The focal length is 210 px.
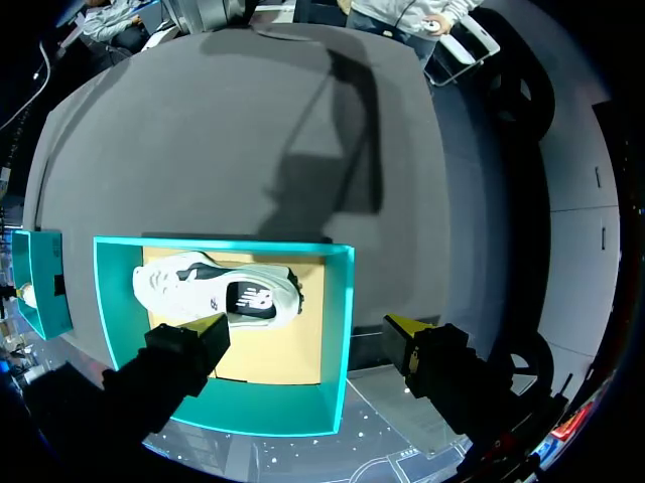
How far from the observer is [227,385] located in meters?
0.318

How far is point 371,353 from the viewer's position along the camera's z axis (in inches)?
14.99

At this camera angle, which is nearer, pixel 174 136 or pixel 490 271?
pixel 174 136

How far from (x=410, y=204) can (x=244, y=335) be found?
0.404 metres

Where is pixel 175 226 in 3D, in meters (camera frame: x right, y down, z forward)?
(-0.256, -0.024, 0.337)

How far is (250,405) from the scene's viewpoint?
278 millimetres

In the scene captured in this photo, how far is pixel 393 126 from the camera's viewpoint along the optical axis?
390 mm

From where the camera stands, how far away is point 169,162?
1.097ft

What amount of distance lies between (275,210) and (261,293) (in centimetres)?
14.1

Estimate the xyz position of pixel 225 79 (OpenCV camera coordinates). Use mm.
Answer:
(-197, -356, 345)

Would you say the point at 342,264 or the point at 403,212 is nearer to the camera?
the point at 342,264

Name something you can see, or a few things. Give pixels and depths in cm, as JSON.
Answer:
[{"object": "shoe", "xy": [217, 292], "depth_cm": 24.3}]

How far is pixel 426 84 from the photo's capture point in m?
0.404

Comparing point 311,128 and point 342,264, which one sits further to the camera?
point 311,128

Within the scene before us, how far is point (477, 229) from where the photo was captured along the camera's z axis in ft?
4.115

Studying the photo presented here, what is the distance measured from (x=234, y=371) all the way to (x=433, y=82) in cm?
217.1

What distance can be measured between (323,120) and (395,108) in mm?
181

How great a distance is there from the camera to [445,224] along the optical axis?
1.325 ft
